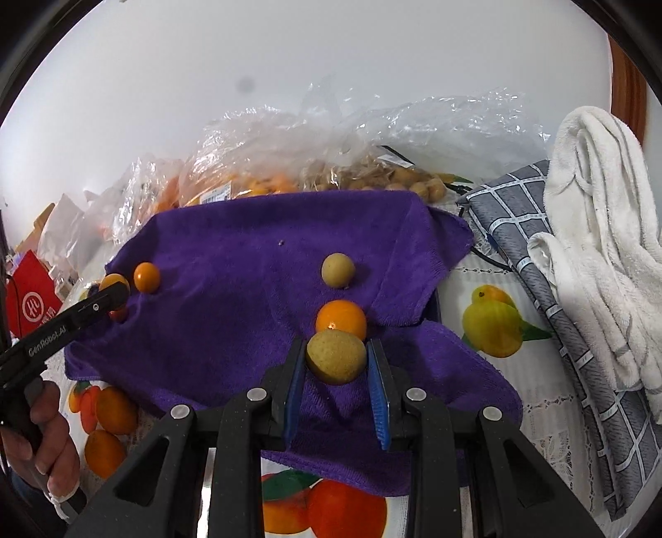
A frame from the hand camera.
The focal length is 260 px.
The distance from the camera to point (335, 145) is 25.1 centimetres.
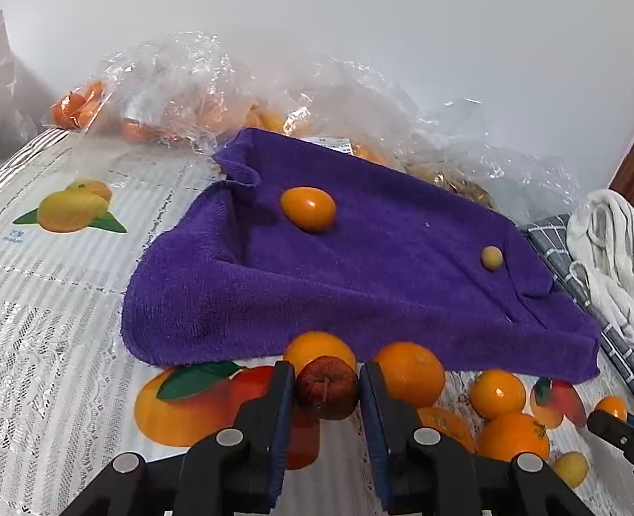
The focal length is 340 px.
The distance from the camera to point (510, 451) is 12.5 centimetres.
